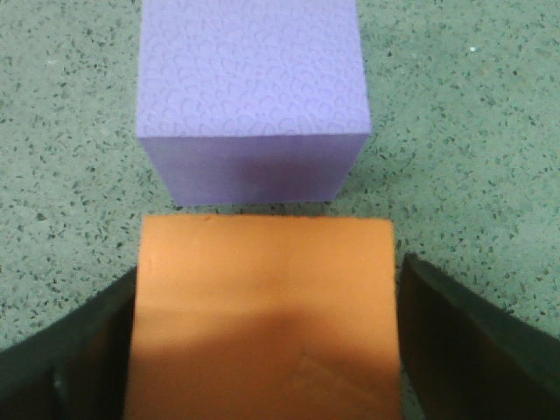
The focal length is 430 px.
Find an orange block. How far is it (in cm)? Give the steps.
Location: (265, 319)
Opposite edges: (135, 317), (395, 317)
Size in pixels = 395 − 135 = 260 px
Physical size ≈ 5.5 cm
Distance from the camera = focal length × physical size / size in pixels = 430 × 5.5 / 260 = 9.1 cm
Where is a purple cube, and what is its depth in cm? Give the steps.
Location: (254, 115)
Opposite edges: (137, 102), (367, 102)
Size in pixels = 367 − 137 = 230 px
Physical size ≈ 5.9 cm
Distance from the camera = focal length × physical size / size in pixels = 430 × 5.9 / 230 = 11.0 cm
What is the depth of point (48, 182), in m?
0.163
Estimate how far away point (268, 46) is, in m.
0.117
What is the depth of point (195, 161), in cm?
12.2
